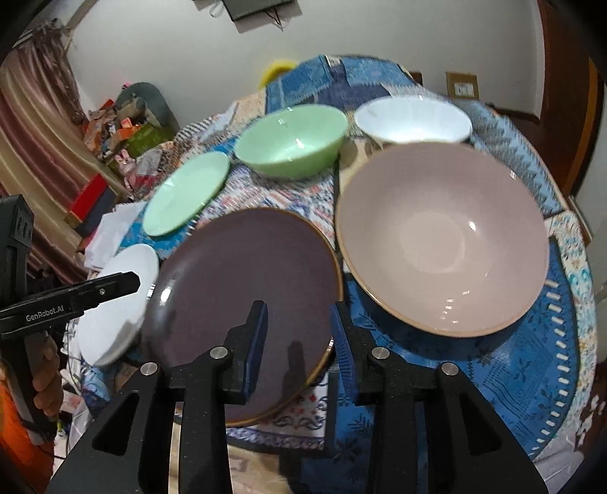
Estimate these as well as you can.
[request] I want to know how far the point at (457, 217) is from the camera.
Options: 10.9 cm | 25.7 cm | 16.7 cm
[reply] 16.7 cm
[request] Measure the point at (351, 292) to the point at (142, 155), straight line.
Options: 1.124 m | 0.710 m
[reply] 1.124 m
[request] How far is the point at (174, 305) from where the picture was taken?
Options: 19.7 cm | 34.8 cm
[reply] 19.7 cm
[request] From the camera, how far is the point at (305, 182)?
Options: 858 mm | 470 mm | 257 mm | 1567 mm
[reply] 257 mm
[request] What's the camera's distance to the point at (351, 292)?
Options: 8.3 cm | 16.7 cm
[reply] 16.7 cm
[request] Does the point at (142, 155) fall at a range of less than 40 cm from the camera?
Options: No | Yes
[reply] No
